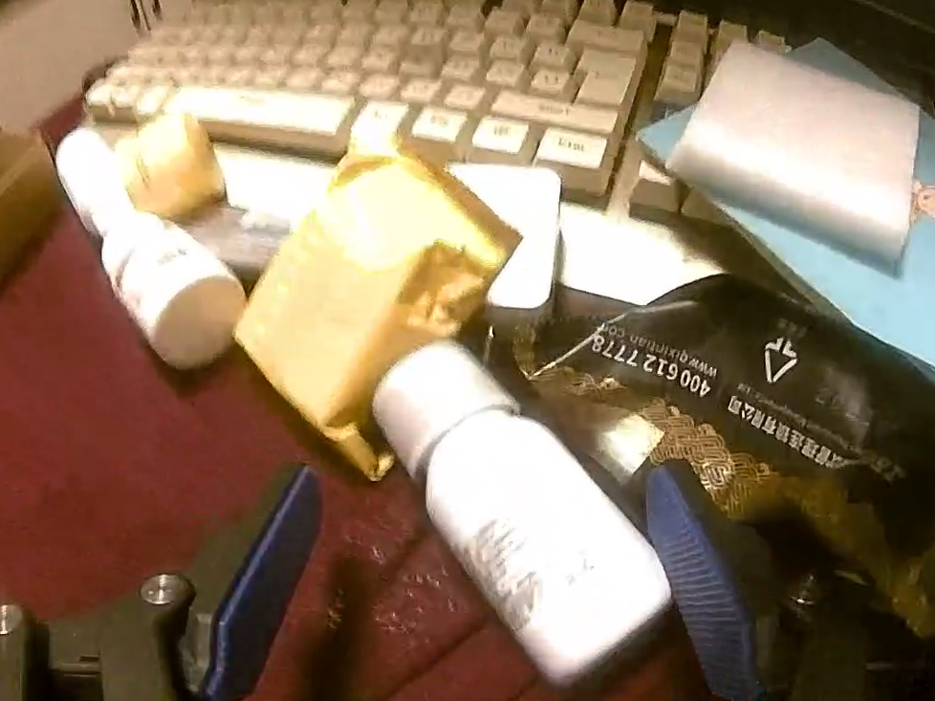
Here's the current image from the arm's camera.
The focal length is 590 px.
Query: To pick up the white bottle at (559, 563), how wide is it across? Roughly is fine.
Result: Around 31 mm
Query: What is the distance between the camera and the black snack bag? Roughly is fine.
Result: Around 100 mm
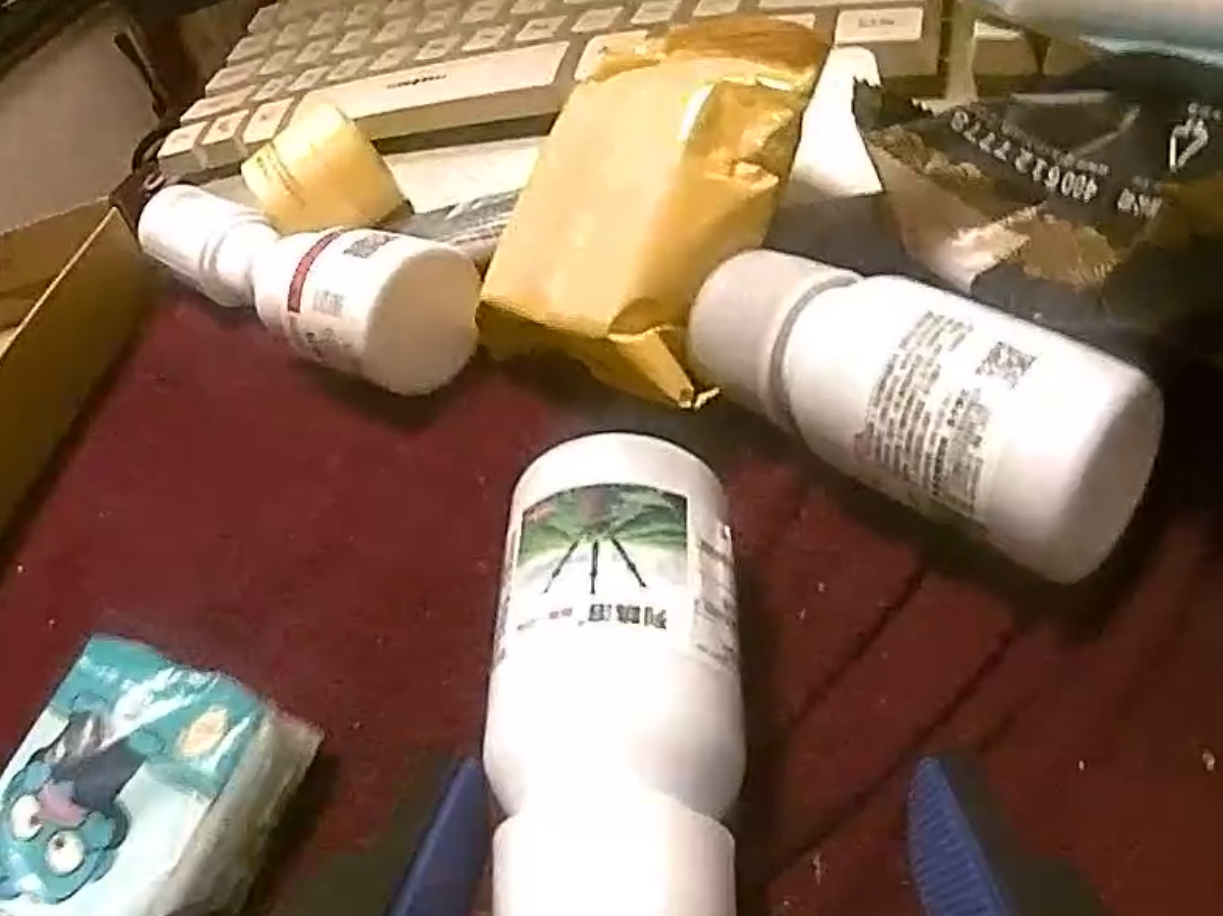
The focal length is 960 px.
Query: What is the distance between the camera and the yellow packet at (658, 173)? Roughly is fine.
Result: Around 164 mm
